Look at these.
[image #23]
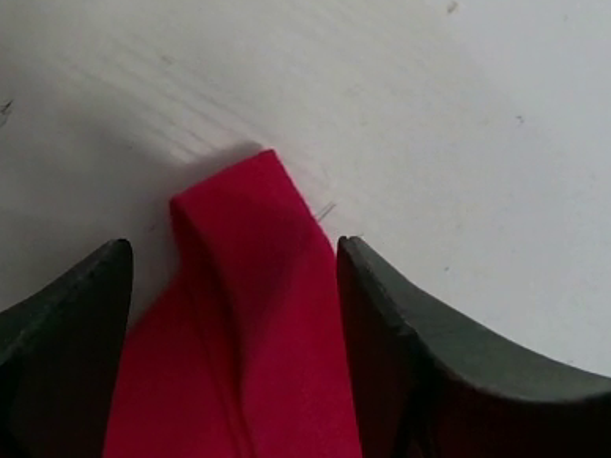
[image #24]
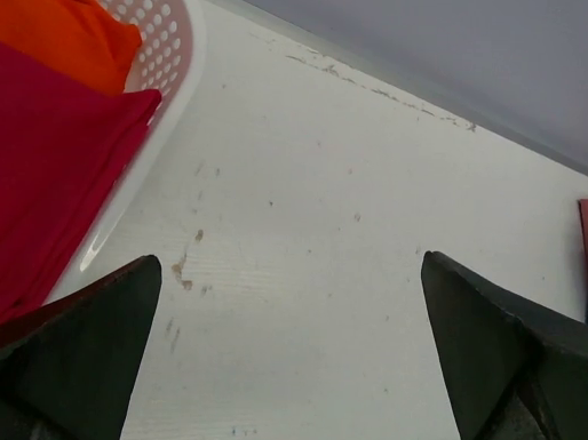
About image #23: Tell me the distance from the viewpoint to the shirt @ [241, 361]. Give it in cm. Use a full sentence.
The photo places the shirt @ [241, 361] at a depth of 16.1 cm.
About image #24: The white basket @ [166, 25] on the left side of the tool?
yes
